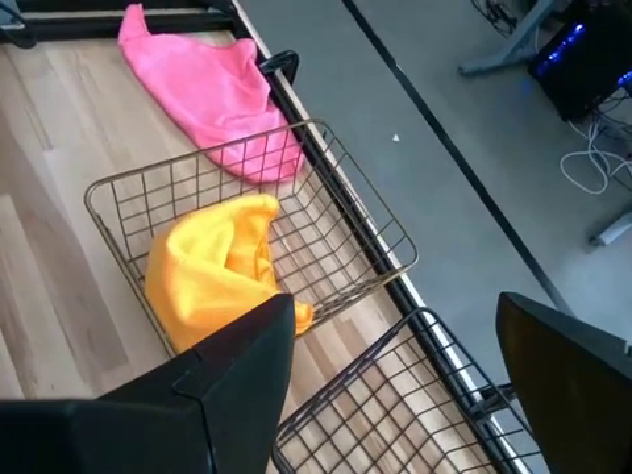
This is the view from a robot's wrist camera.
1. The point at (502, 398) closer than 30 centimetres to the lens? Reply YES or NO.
NO.
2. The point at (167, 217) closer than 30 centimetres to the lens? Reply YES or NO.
NO.
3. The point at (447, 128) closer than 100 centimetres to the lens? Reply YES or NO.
NO.
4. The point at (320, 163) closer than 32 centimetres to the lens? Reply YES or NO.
NO.
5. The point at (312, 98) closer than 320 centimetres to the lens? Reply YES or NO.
YES.
